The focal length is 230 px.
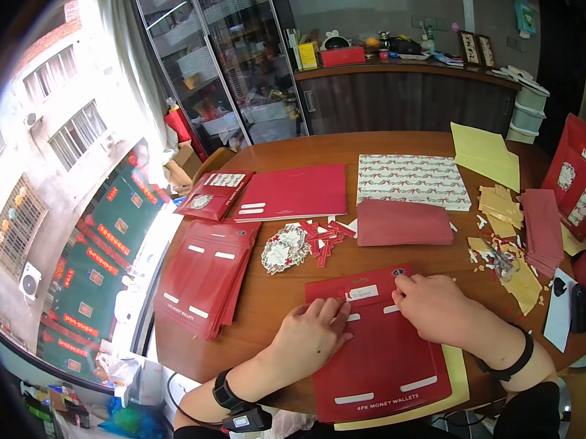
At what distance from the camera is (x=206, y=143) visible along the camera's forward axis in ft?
5.968

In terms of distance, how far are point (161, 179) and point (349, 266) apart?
1.570 m

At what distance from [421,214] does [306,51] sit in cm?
109.3

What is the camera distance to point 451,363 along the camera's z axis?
0.218 meters

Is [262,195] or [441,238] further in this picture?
[262,195]

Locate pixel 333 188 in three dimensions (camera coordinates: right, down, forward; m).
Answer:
(0.095, -0.073, 0.516)

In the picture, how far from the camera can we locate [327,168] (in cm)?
56.2

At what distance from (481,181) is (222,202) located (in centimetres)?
67.2

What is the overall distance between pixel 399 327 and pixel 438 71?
4.010 feet

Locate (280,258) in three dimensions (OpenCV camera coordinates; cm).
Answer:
(-2.5, 7.5, 43.5)

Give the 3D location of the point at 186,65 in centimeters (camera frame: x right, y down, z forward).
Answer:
(-75.5, -103.8, 113.6)

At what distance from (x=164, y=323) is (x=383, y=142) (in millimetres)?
734

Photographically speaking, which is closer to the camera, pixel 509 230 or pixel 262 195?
pixel 509 230

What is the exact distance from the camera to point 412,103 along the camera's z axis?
1.002 meters

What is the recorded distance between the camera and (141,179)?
22.136ft

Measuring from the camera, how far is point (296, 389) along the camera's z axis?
275 millimetres

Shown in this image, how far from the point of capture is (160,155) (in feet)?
4.427

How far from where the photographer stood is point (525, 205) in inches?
11.89

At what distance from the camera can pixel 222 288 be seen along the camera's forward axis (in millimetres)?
411

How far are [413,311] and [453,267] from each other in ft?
0.563
